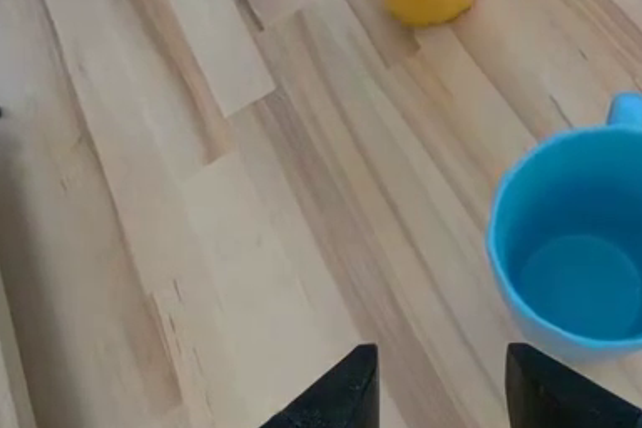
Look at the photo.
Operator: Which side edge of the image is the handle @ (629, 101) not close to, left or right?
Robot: left
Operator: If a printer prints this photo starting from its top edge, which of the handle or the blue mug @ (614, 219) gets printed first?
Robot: the handle
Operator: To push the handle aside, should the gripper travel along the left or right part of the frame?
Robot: right
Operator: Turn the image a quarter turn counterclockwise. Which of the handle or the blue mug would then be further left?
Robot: the handle
